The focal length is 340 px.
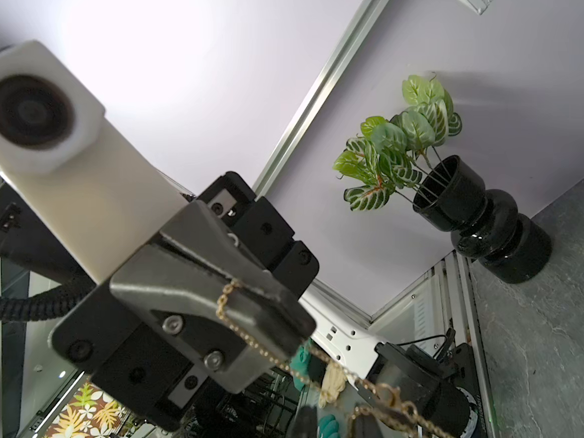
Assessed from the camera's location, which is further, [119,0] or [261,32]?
[119,0]

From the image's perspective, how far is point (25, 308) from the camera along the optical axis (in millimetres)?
184

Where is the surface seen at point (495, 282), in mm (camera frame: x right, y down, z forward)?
(321, 93, 492)

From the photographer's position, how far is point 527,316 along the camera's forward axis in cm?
40.8

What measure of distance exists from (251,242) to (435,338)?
486 mm

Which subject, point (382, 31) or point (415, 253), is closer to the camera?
point (382, 31)

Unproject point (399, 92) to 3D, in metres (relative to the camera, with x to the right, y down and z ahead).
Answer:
(0.169, -0.181, 0.514)

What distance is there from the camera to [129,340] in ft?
0.453

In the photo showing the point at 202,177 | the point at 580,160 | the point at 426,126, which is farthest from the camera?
the point at 202,177

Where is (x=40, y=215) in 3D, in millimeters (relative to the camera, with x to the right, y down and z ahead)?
(-91, -1, 136)

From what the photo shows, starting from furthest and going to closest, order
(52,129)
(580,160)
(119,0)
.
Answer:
(119,0)
(580,160)
(52,129)

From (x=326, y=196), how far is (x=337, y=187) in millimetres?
30

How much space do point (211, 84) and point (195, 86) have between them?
30mm

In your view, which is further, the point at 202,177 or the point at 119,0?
the point at 202,177

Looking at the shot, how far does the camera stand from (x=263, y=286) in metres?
0.093

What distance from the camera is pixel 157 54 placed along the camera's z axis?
23.66 inches

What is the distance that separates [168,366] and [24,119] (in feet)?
0.314

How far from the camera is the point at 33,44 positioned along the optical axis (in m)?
0.114

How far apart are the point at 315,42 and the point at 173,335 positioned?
486mm

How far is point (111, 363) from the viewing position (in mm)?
135

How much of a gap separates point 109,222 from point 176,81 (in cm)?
52.8

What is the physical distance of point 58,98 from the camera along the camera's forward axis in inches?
4.74

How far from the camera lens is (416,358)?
0.385 metres
